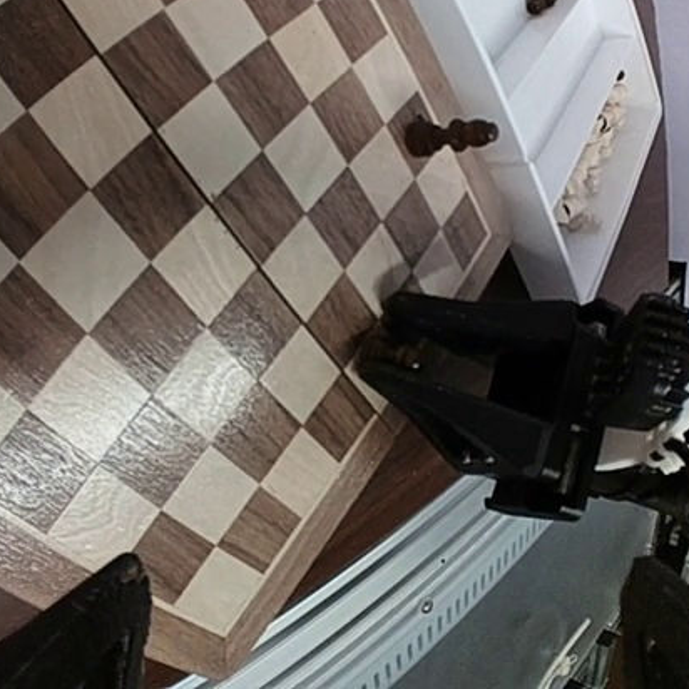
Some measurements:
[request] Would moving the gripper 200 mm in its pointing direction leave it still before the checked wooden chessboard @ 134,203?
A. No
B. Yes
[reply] A. No
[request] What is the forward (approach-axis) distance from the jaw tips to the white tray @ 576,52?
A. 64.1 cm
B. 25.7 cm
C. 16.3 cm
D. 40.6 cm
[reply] D. 40.6 cm
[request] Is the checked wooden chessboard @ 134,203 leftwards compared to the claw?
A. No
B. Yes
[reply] B. Yes
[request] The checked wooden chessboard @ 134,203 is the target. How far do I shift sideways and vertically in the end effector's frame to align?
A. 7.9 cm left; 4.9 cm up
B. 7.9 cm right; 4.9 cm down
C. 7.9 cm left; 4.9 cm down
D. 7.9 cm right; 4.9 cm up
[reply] A. 7.9 cm left; 4.9 cm up
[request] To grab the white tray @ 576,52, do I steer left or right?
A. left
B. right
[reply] B. right
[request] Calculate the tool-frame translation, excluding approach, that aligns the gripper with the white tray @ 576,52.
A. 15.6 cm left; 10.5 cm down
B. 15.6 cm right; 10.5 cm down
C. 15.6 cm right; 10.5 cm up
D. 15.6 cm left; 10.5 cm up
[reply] C. 15.6 cm right; 10.5 cm up
